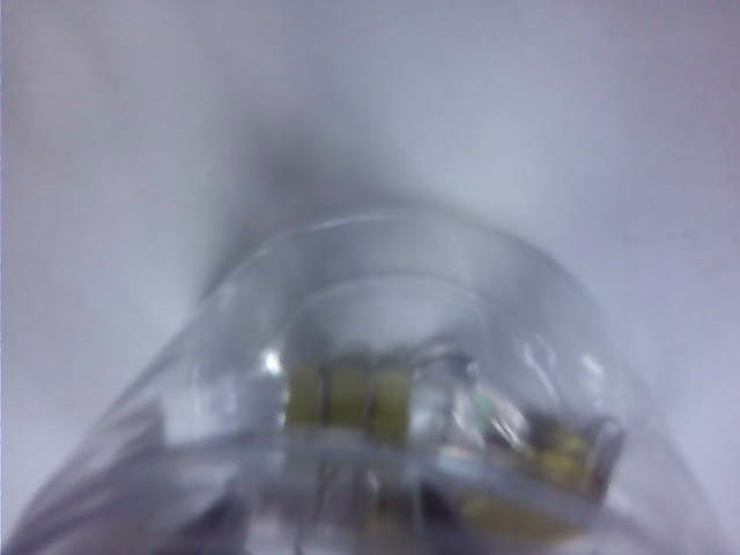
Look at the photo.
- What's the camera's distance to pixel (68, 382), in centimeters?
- Roughly 12.4 cm.
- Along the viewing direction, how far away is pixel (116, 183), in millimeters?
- Roughly 101 mm.
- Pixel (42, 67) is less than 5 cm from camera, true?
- No.
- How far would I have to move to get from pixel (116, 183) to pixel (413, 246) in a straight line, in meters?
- Roughly 0.058 m.
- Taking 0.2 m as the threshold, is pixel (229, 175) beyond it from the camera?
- No.
